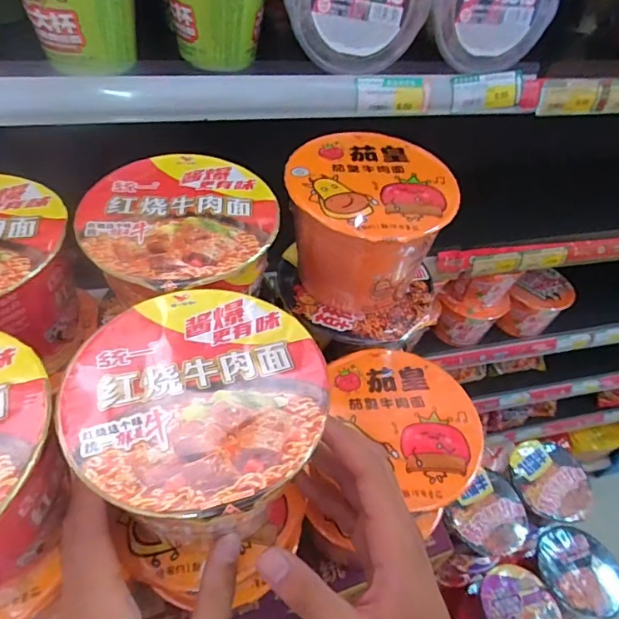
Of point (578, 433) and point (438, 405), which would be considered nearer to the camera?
point (438, 405)

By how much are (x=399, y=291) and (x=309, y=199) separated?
0.398 ft

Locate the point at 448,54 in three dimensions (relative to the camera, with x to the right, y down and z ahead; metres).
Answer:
(0.152, -0.278, 0.520)

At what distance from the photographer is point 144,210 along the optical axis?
1.084 feet

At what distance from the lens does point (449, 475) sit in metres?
0.332

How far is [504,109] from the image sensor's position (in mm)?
569

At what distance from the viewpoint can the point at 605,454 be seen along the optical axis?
149.5 centimetres

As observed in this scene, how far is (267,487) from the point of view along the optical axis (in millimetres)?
214

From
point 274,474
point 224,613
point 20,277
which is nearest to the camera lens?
point 274,474

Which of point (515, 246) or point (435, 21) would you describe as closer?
point (435, 21)

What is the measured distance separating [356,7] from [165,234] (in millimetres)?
327

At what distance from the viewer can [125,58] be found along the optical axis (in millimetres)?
465

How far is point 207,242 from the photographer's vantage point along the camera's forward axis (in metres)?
0.311

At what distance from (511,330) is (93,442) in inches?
36.75

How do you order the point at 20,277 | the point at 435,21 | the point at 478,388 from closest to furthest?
the point at 20,277 < the point at 435,21 < the point at 478,388

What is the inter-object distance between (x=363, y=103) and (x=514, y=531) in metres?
0.697

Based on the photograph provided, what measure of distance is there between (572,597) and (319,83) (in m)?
0.892

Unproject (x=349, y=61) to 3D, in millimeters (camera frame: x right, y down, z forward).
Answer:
(43, -264, 506)

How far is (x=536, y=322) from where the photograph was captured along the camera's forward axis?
0.939 m

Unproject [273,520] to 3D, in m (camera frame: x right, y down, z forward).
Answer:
(-0.023, 0.136, 0.307)

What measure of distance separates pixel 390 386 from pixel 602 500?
151.7 centimetres

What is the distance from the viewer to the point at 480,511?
78.5cm
